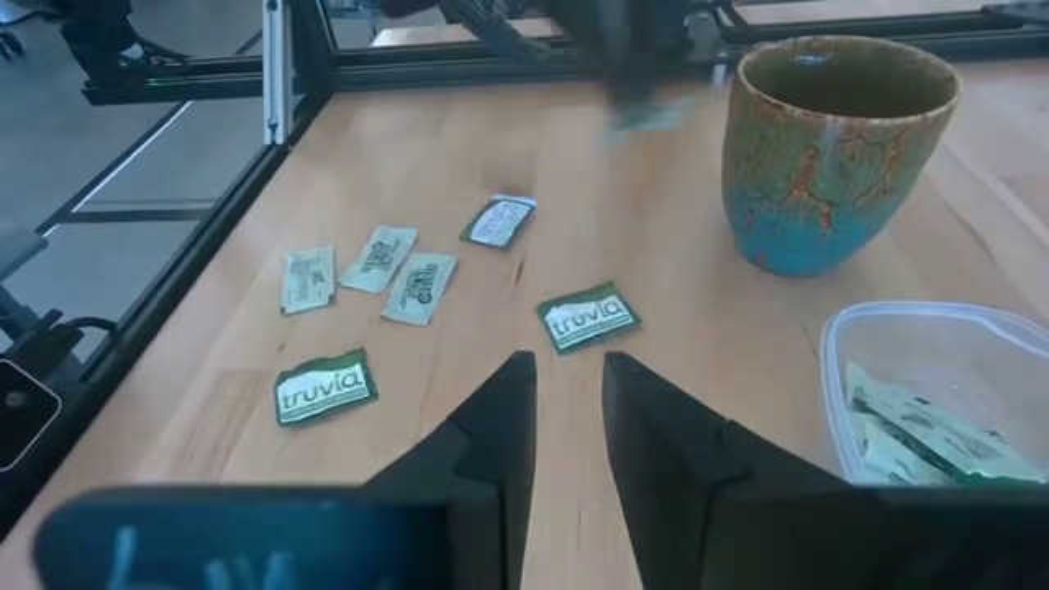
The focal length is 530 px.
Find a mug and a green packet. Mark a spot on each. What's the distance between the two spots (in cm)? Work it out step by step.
Mug: at (843, 100), depth ≈ 29.9 cm
Green packet: at (325, 385), depth ≈ 29.0 cm
Offset in the image plane ≈ 33.2 cm
Depth offset = 29.9 - 29.0 = 0.9 cm
Total distance = sqrt(offset in the image plane^2 + depth offset^2) = sqrt(33.2^2 + 0.9^2) = 33.2 cm
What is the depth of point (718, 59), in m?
0.512
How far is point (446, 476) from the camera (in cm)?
5.8
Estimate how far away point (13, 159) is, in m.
2.075
